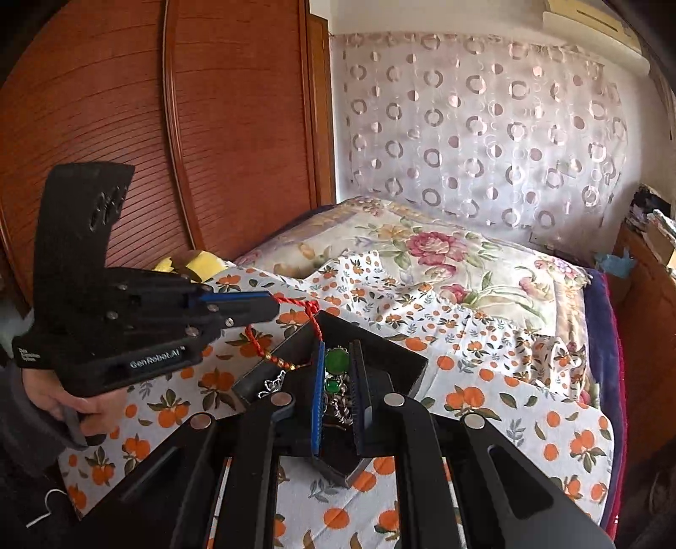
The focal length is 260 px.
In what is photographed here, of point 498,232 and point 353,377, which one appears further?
point 498,232

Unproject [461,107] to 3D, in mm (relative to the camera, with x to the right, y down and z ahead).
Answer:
(880, -1251, 1359)

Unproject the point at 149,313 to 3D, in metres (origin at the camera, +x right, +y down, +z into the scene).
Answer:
(-0.098, 0.015, 0.110)

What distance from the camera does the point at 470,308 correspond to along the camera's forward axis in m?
0.730

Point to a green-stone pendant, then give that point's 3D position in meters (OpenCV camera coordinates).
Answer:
[336, 360], at (0.000, 0.036, 0.121)

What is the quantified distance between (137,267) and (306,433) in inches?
37.64

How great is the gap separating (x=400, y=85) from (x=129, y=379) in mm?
2181

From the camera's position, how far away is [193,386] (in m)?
0.263

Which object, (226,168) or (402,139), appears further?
(402,139)

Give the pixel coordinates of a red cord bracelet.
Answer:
(292, 334)

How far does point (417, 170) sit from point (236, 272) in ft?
5.980

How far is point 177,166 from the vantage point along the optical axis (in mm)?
697

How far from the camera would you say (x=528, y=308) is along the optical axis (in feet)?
2.291

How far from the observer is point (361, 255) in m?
0.903

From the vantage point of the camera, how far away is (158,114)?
0.578 metres

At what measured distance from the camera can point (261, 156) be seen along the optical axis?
99.0cm

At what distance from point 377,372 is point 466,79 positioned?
2.041 metres

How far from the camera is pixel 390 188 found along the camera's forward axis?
2.055 meters

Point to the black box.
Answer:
[406,359]

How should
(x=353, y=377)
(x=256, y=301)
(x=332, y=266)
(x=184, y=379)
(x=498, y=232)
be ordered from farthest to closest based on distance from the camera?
(x=498, y=232)
(x=332, y=266)
(x=184, y=379)
(x=256, y=301)
(x=353, y=377)
